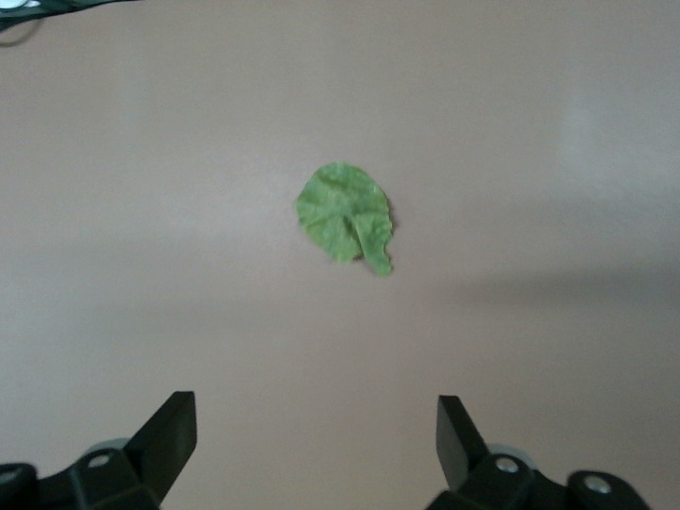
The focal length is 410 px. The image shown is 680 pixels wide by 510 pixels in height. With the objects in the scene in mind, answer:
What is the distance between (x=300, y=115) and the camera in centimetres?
47.1

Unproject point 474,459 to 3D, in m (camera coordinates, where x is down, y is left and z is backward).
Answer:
(0.055, -0.036, -0.113)

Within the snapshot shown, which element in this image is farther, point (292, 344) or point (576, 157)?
point (292, 344)

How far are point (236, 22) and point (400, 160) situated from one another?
248mm

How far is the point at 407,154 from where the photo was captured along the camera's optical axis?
1.496ft

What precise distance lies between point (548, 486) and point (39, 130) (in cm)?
66.0

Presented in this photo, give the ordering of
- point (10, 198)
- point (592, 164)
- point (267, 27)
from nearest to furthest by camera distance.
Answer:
point (592, 164) < point (267, 27) < point (10, 198)

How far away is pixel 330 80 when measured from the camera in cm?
46.0

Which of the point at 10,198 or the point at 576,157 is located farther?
the point at 10,198

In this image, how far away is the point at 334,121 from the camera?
465 millimetres

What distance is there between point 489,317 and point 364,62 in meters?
0.32

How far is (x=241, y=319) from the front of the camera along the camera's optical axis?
517 millimetres

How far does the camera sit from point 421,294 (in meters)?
0.47

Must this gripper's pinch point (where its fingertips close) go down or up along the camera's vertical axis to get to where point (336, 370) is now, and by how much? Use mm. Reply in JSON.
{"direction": "down", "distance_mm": 73}

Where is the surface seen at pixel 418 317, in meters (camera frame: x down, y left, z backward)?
(0.067, -0.087, -0.478)

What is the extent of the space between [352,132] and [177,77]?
0.22 meters

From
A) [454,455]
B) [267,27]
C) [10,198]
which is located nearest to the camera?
[454,455]

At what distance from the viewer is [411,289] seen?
47.5cm

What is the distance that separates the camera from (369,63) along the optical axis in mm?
451

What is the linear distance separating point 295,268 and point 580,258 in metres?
0.32

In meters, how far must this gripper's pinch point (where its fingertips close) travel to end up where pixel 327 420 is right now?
0.38

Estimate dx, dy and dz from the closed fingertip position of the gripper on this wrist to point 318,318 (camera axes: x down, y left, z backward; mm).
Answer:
(9, 20, -335)

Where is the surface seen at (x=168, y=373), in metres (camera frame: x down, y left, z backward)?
(0.152, 0.233, -0.546)

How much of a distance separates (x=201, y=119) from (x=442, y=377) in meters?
0.42

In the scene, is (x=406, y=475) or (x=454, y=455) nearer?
(x=454, y=455)

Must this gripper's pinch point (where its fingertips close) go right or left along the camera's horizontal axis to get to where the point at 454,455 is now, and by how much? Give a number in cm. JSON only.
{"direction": "right", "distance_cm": 4.4}

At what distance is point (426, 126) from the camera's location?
0.45 meters
